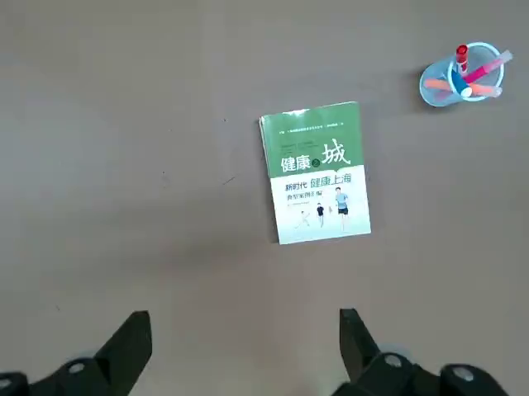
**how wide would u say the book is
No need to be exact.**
17 cm.

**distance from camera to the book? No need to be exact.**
57 cm.

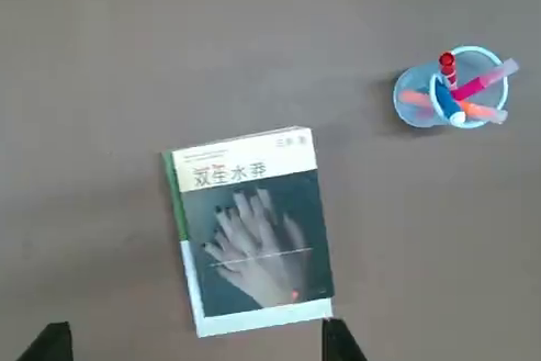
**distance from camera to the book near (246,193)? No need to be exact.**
51 cm.

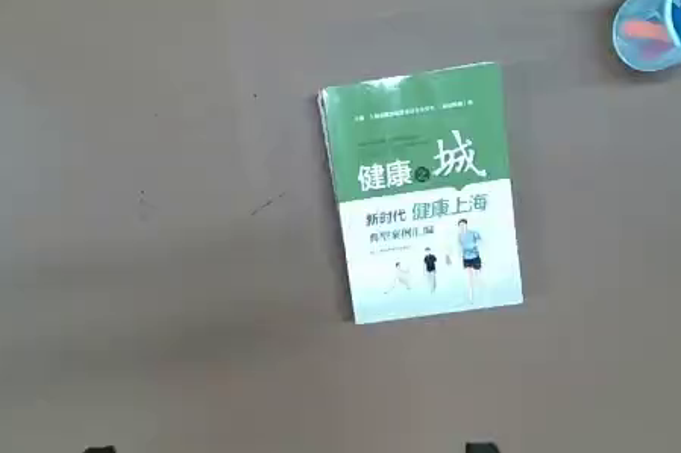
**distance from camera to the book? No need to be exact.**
57 cm.

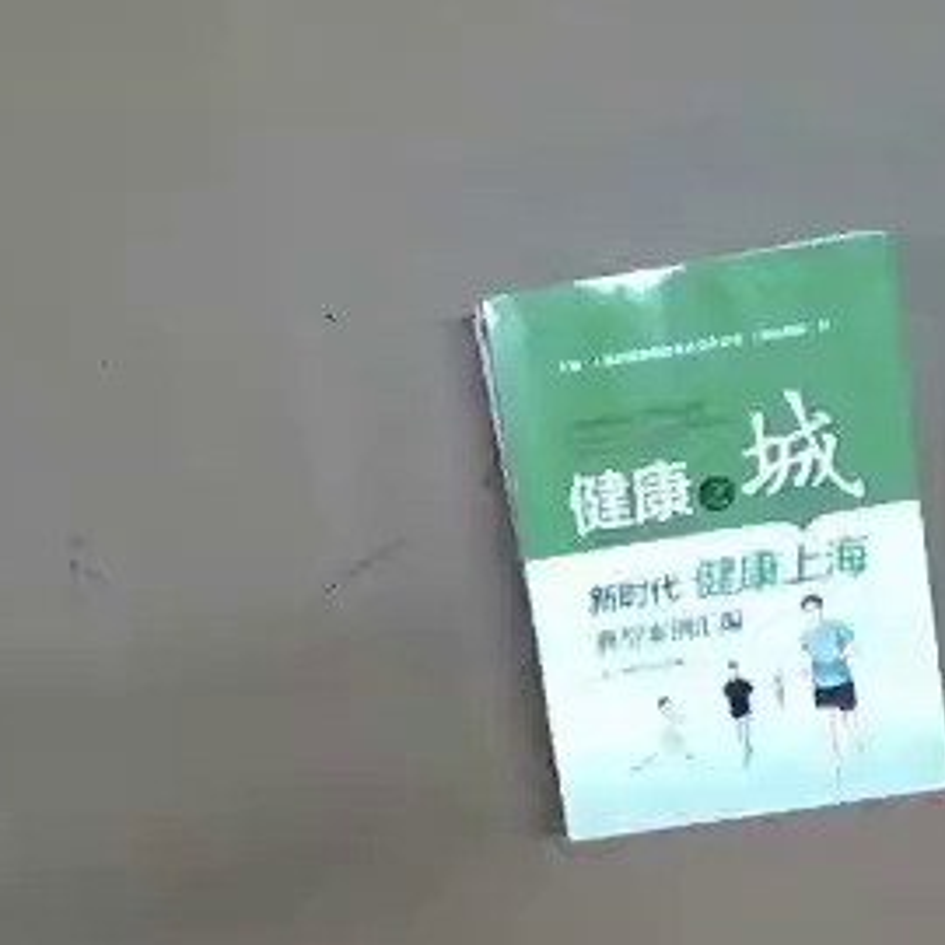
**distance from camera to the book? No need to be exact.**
58 cm.

